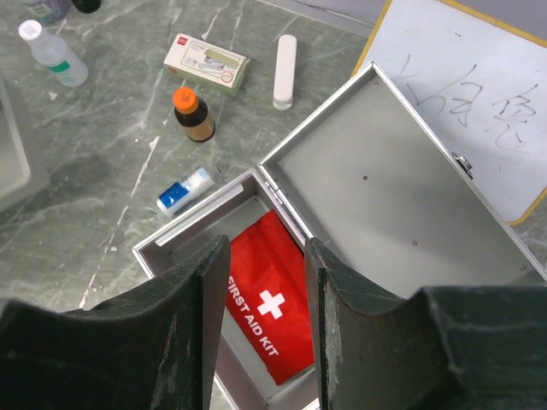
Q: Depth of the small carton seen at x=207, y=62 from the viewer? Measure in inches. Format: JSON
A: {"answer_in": 19.2}
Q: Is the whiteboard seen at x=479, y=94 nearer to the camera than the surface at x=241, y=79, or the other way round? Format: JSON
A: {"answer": "whiteboard seen at x=479, y=94"}
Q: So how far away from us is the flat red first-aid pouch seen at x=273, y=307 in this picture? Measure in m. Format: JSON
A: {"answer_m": 0.413}
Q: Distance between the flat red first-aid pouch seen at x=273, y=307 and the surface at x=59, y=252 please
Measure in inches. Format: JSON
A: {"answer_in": 12.4}
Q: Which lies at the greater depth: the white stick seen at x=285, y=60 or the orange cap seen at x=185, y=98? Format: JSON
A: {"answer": "white stick"}
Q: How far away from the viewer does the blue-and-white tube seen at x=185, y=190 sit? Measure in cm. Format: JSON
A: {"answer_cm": 45.8}
